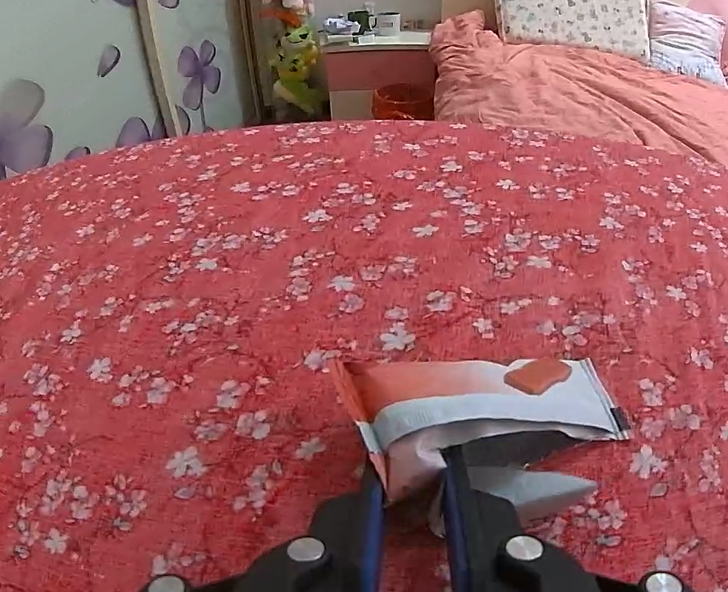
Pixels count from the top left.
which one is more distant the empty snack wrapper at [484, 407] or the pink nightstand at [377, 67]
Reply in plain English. Of the empty snack wrapper at [484, 407] and the pink nightstand at [377, 67], the camera is farther from the pink nightstand.
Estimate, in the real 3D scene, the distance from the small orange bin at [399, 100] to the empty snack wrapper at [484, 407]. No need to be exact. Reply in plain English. The small orange bin at [399, 100] and the empty snack wrapper at [484, 407] sit about 174 centimetres from each other.
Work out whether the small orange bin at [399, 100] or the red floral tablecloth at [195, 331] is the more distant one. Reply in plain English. As for the small orange bin at [399, 100] and the red floral tablecloth at [195, 331], the farther away is the small orange bin.
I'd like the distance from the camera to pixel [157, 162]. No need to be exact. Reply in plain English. Pixel [157, 162] sits 30 centimetres from the camera.
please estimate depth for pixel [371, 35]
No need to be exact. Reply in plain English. The photo places pixel [371, 35] at a depth of 168 centimetres.
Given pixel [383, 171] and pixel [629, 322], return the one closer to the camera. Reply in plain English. Measured from the camera, the closer of pixel [383, 171] and pixel [629, 322] is pixel [629, 322].
